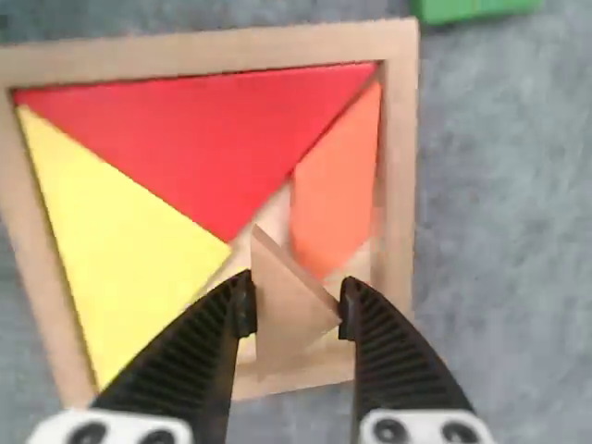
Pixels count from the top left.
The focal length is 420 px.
Input: Estimate the distance from the camera to the surface at column 251, row 152.
Output: I'd estimate 13.2 centimeters.
Input: From the camera, how far is the pale wooden triangle at column 285, row 315?
Output: 12.0 centimeters, roughly.
Input: What's the spatial distance between the pale wooden triangle at column 285, row 315 and the yellow triangle at column 121, row 260?
Output: I'd say 5.6 centimeters.
Input: How far away from the viewer does the yellow triangle at column 121, row 260 sit?
Output: Looks like 13.4 centimeters.
Input: Depth-wise, which is further back, the surface at column 58, row 275 or the surface at column 461, row 196?
Output: Looks like the surface at column 461, row 196.
Input: Which of the surface at column 28, row 341 and the surface at column 487, row 403 is the camera farther from?
Output: The more distant is the surface at column 487, row 403.
Input: Is the surface at column 107, row 166 more distant from the camera than 8 centimeters? Yes or no?
Output: yes
